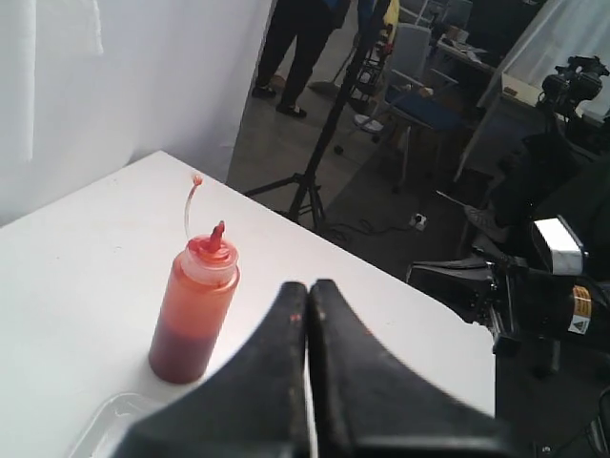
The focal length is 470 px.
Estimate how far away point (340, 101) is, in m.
1.604
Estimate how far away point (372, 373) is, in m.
0.073
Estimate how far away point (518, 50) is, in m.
3.136
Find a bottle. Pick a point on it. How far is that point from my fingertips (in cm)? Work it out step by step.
Where the fingertips would meet: at (309, 332), depth ≈ 12.0 cm
Bottle: at (193, 305), depth ≈ 46.8 cm
Ahead = object depth - fingertip depth = 46.8 - 12.0 = 34.8 cm
Right of the fingertips ≈ -11.1 cm
Down from the fingertips ≈ 6.6 cm
Straight-line distance = √(ahead² + right² + down²) = √(34.8² + (-11.1)² + 6.6²) = 37.1 cm
